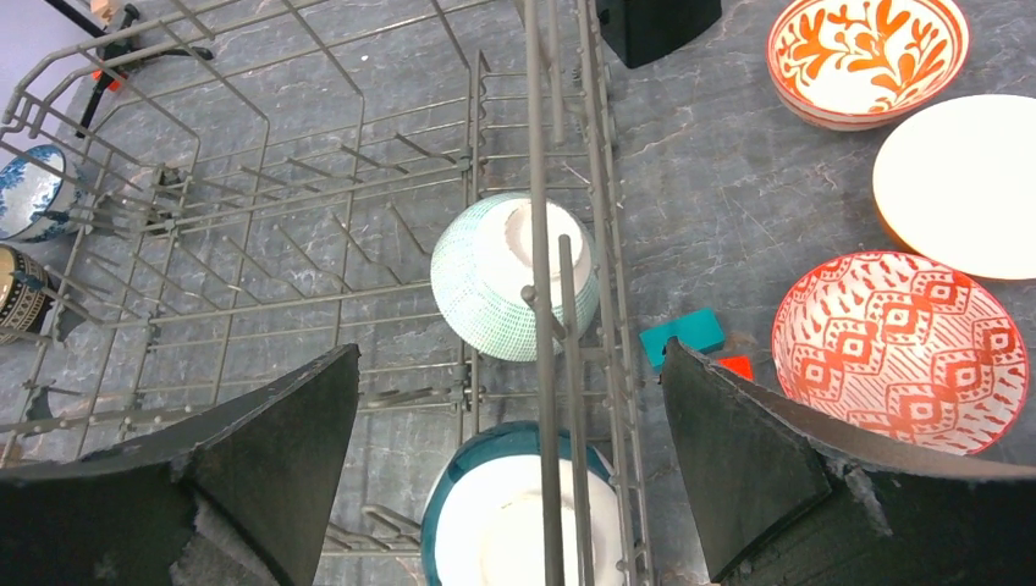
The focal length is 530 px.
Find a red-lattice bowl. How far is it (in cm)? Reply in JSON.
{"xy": [901, 354], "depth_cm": 31.7}
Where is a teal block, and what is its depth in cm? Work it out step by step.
Pixel: (695, 329)
Edges: (645, 351), (719, 326)
Size in the image = √((719 - 645)² + (351 - 326)²) = 78 px
True size ≈ 5.0 cm
Depth = focal length × true size / size in the image = 530 × 5.0 / 78 = 34.0 cm
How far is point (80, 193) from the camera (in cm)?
58.3
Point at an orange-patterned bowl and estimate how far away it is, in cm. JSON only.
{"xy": [865, 55], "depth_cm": 37.9}
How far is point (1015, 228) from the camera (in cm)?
29.0
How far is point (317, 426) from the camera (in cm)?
11.6
